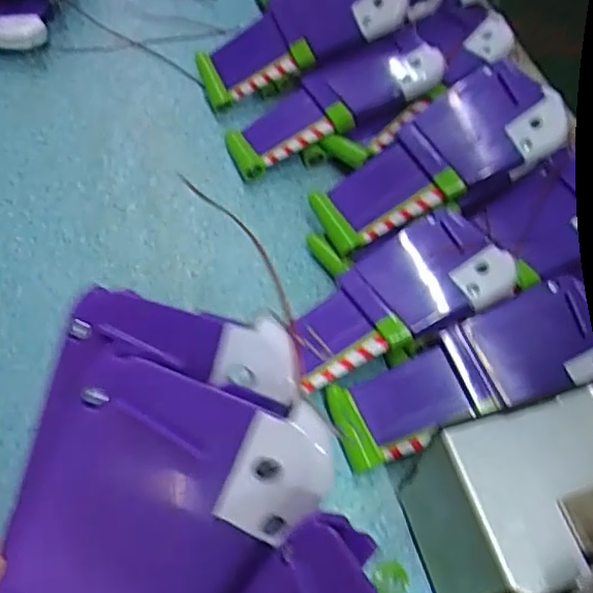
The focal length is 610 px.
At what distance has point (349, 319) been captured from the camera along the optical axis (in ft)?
0.904

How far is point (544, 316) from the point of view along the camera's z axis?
0.260 m

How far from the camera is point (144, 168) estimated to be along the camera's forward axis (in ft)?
1.132

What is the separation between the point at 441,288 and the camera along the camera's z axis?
0.268 m

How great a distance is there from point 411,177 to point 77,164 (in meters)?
0.185

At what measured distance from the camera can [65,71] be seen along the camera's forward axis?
386mm

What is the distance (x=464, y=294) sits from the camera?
0.867ft

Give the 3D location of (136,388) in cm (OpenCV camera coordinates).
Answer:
(-3.0, 1.7, 11.4)

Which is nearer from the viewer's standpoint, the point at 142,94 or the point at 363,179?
the point at 363,179

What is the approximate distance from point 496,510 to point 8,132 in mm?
327

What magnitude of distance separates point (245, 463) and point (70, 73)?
345mm

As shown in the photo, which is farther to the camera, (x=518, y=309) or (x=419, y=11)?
(x=419, y=11)

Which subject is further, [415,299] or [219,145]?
[219,145]

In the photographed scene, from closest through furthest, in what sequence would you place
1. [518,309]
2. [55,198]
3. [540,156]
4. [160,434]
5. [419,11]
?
[160,434]
[518,309]
[540,156]
[55,198]
[419,11]

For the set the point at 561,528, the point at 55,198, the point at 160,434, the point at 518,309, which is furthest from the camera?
the point at 55,198

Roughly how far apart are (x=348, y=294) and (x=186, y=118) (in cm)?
16.0

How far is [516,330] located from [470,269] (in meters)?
0.033

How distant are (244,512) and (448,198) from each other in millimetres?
216

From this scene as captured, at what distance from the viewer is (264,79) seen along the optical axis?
1.178 ft

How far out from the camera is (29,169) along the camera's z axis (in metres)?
0.340

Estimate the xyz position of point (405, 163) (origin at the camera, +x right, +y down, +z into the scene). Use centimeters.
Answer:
(5.4, -6.6, 30.6)

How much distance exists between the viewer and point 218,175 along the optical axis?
342mm

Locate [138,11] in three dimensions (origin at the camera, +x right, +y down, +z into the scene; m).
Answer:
(-0.108, -0.195, 0.421)
